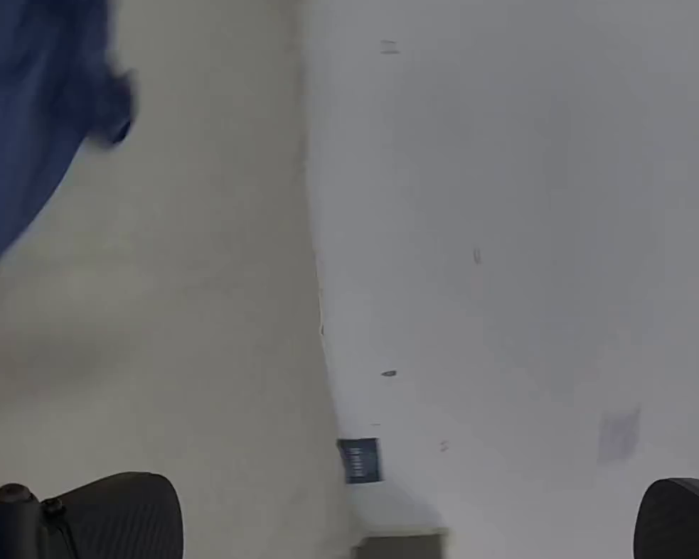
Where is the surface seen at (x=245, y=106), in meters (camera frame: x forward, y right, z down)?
(0.595, -0.170, -0.270)

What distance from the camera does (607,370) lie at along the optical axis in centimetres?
96.9

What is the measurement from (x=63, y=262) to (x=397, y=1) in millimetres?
1094

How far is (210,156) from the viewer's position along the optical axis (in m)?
0.488

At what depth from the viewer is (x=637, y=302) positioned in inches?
36.81

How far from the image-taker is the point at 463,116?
96.6 centimetres

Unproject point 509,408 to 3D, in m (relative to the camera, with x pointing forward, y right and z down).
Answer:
(1.030, 0.437, 0.365)

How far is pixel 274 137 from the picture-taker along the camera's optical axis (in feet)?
2.479

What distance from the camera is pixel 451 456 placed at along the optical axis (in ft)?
3.536

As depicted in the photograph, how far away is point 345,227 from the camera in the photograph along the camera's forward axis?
105.2 centimetres

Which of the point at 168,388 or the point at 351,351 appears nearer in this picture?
the point at 168,388

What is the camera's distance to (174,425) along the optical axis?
38.8 centimetres

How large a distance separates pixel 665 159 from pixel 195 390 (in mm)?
1248

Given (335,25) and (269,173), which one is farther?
(335,25)

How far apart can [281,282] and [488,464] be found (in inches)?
31.61

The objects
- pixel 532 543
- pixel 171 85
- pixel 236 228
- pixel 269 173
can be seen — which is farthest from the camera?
pixel 532 543

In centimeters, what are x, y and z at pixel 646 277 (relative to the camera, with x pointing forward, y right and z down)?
(92.6, 82.3, -0.6)

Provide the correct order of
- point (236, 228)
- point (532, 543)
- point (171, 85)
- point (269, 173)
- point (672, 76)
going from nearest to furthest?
point (171, 85), point (236, 228), point (269, 173), point (672, 76), point (532, 543)

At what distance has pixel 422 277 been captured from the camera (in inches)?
40.53

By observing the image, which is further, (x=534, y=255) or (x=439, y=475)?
(x=439, y=475)

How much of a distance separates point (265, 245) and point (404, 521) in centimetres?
98.6

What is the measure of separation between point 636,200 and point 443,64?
2.146ft

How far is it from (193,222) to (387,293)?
67.2 cm
